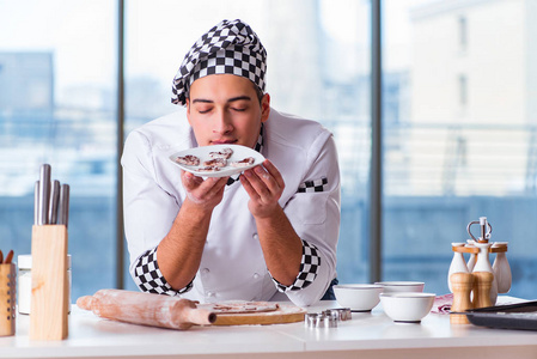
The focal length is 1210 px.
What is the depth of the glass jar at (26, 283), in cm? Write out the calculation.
Edges: (28, 254), (28, 314)
Physical size ≈ 14.2 cm
Apparent size = 314 - 254 = 60 px
Depth = focal length * physical size / apparent size = 1210 * 14.2 / 60 = 286.4 cm
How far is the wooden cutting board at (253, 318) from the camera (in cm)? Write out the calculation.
Edges: (214, 320), (306, 312)
Physical size ≈ 20.7 cm
Apparent size = sqrt((306 - 214)^2 + (320 - 312)^2) = 92 px
Depth = focal length * physical size / apparent size = 1210 * 20.7 / 92 = 272.2 cm
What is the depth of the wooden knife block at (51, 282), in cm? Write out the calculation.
Edges: (49, 224), (48, 340)
Physical size ≈ 24.3 cm
Apparent size = sqrt((49 - 48)^2 + (340 - 224)^2) = 116 px
Depth = focal length * physical size / apparent size = 1210 * 24.3 / 116 = 253.5 cm
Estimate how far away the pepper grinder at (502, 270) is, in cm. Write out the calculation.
Edges: (498, 241), (504, 293)
Physical size ≈ 12.9 cm
Apparent size = sqrt((504 - 498)^2 + (293 - 241)^2) = 52 px
Depth = focal length * physical size / apparent size = 1210 * 12.9 / 52 = 300.2 cm
